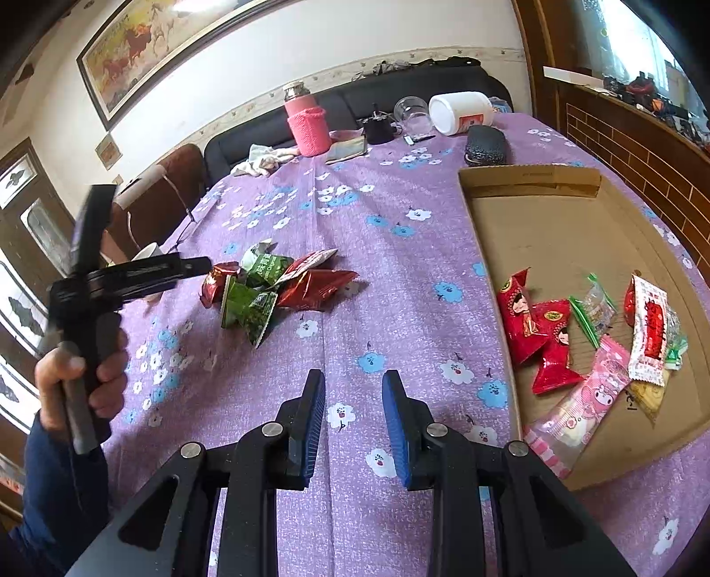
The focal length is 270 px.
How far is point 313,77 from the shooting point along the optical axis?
1.199 metres

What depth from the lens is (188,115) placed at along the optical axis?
4.318 feet

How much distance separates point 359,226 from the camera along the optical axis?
0.295 meters

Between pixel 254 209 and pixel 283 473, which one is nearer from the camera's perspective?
pixel 283 473

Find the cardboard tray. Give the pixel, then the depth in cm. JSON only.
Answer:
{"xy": [533, 186], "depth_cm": 24.4}

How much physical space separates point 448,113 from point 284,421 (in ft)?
1.728

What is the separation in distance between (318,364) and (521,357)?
14.3 centimetres

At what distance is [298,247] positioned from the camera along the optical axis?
12.26 inches

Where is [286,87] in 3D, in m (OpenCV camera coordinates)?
(-0.139, -0.477, 0.439)

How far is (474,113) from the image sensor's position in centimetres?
37.2

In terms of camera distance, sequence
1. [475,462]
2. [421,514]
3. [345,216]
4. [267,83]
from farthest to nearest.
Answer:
[267,83]
[345,216]
[421,514]
[475,462]

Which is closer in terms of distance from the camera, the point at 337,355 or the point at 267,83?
the point at 337,355

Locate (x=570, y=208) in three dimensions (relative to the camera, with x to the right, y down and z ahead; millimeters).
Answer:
(253, -113, 222)

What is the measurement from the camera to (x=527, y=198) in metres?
0.251

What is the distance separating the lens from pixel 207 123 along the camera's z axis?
1388 millimetres

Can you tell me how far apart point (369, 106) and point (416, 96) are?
0.265 m

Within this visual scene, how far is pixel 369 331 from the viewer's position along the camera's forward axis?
0.209 m

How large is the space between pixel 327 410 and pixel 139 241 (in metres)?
1.496
